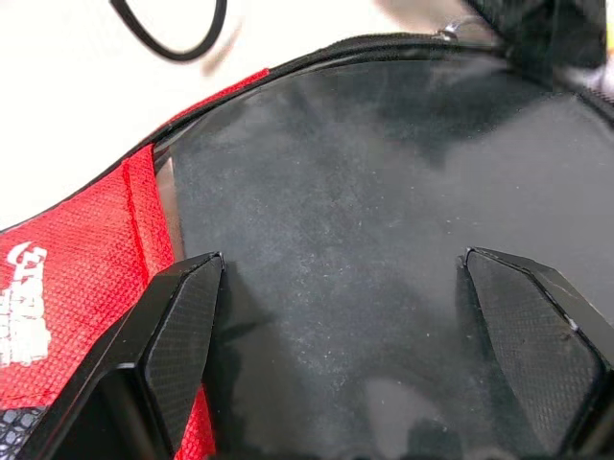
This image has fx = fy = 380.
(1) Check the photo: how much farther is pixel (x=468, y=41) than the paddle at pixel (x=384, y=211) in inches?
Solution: 1 inch
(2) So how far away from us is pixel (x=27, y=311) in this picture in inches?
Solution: 4 inches
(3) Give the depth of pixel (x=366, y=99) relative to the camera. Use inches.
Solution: 5 inches
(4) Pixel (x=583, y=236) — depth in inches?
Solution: 4 inches
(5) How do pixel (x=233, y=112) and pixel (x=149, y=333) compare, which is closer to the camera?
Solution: Pixel (x=149, y=333)
